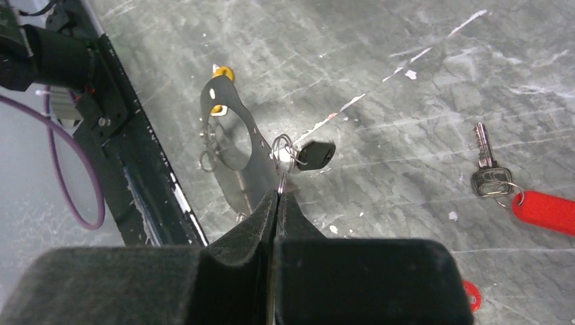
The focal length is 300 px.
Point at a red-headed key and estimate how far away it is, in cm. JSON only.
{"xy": [546, 210], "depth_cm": 19.1}
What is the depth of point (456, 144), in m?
0.22
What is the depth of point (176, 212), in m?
0.33
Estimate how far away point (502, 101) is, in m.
0.20
